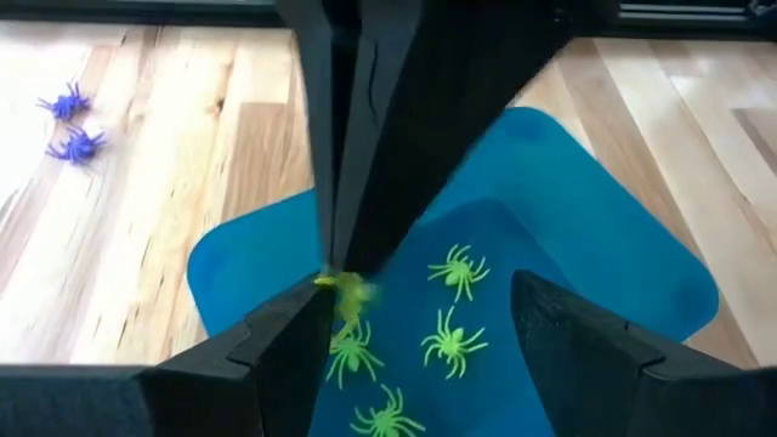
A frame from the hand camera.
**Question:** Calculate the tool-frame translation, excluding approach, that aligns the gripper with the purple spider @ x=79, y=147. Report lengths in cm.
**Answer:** Left 21 cm / up 1 cm.

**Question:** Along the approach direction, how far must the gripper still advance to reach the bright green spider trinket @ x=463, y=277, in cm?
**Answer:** 10 cm.

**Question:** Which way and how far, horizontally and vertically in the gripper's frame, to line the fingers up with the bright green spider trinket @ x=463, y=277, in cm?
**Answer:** Right 3 cm / down 5 cm.

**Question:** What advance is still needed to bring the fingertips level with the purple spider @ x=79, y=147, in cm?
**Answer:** 16 cm.

